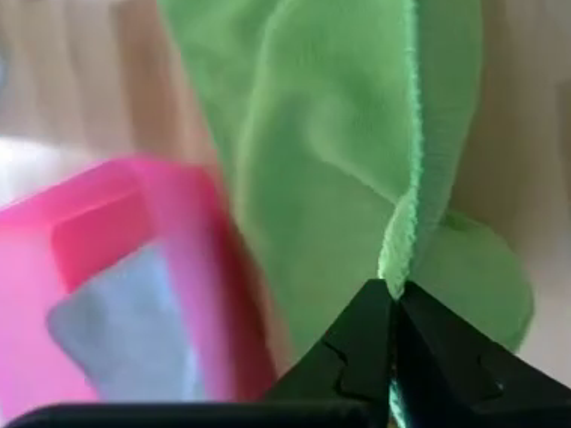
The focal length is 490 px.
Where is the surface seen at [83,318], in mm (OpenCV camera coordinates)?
(-143, 75, 371)

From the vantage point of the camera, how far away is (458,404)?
0.058 m

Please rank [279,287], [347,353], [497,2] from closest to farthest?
1. [347,353]
2. [497,2]
3. [279,287]

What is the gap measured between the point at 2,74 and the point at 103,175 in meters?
0.180

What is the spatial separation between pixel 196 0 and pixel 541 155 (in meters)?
0.218

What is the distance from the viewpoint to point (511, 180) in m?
0.232

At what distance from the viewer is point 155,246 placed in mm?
330

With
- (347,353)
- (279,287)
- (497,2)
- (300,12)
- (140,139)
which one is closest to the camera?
(347,353)

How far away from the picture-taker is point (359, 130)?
0.840 ft

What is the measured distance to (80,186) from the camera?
30.7 centimetres

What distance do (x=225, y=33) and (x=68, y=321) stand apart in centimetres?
23.6

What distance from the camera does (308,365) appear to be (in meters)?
0.067

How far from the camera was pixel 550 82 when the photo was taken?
0.714 ft

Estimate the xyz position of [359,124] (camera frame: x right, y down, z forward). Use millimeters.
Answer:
(40, -47, 256)

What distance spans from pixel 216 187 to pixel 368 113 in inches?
4.57

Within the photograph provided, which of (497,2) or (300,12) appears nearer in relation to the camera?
(497,2)

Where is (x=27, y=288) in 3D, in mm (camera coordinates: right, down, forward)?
(-190, 56, 393)

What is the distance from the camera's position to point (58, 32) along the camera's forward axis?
0.371 meters

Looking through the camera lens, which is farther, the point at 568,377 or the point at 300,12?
the point at 300,12

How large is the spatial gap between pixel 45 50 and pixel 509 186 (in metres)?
0.337

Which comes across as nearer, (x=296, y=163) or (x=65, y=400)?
(x=296, y=163)

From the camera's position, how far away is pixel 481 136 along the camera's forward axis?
237 millimetres

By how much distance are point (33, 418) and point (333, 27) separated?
0.250 meters
